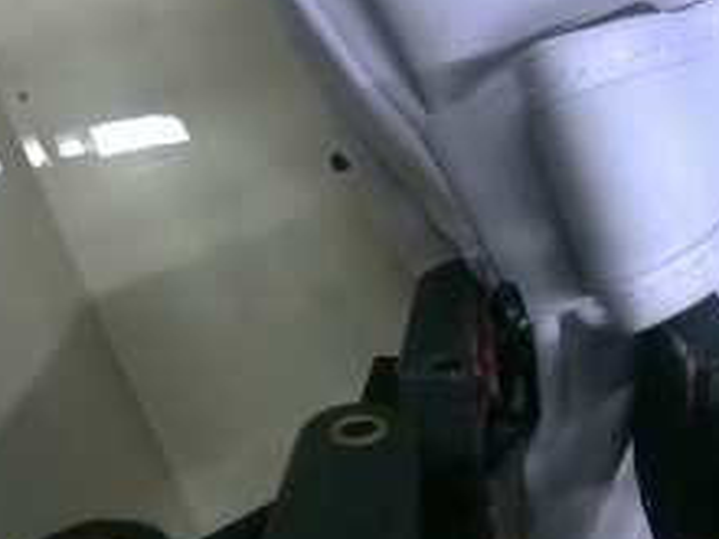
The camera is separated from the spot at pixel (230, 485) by 156 millimeters.
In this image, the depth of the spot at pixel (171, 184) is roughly 162 millimeters.
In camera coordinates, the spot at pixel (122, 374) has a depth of 157 millimeters.
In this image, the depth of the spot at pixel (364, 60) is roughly 93 millimeters.
